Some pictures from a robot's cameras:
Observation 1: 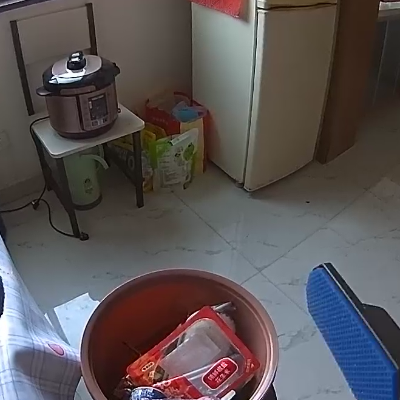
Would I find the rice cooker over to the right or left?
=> left
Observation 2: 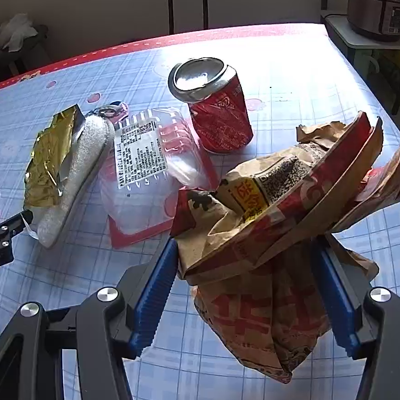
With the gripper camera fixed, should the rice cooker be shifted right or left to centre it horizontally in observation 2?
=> left
